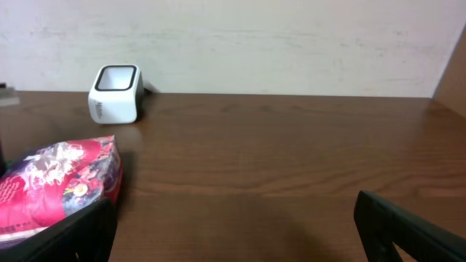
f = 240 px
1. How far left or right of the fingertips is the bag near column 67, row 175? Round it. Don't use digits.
Eighteen centimetres left
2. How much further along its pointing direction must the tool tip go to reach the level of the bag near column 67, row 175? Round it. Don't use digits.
Fourteen centimetres
